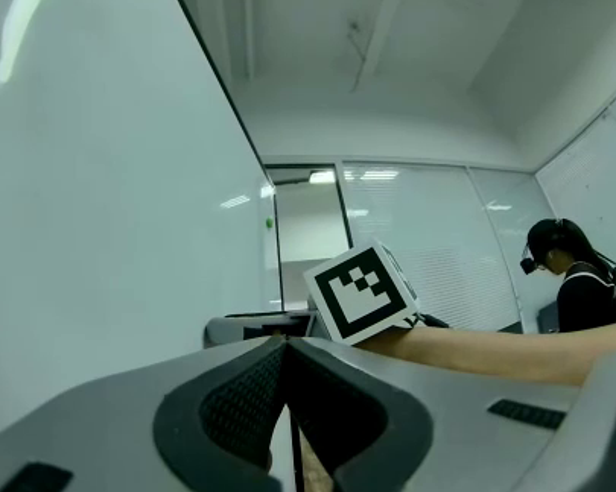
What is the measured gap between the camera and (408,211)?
62.11 inches

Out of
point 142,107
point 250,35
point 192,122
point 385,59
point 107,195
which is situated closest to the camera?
point 107,195

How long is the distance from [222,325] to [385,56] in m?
2.847

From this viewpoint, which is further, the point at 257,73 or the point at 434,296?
the point at 257,73

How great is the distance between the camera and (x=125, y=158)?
13.2 centimetres

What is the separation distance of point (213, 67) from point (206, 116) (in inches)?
4.89

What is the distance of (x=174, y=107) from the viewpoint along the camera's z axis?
195 mm

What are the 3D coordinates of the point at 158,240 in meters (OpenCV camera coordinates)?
(-0.124, -0.003, 0.169)

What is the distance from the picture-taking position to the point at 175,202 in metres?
0.197

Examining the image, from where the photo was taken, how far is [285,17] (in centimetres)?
143.9

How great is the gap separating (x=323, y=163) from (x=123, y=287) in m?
1.590

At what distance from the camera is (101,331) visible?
103mm

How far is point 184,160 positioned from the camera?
21.6cm

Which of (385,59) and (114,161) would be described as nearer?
(114,161)

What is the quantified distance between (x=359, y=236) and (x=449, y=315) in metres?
0.803

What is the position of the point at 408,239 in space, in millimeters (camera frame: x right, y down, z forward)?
(680, -40, 1512)

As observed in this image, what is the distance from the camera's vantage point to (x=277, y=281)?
59.3 cm

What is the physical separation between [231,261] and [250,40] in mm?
2047

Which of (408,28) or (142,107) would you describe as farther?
(408,28)

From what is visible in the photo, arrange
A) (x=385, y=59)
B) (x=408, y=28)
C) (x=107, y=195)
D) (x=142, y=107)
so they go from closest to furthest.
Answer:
(x=107, y=195) < (x=142, y=107) < (x=408, y=28) < (x=385, y=59)

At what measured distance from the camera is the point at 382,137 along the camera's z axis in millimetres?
1793

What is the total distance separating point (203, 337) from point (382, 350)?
0.569 ft

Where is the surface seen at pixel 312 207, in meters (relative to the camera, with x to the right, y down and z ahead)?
(0.062, -0.494, 2.893)
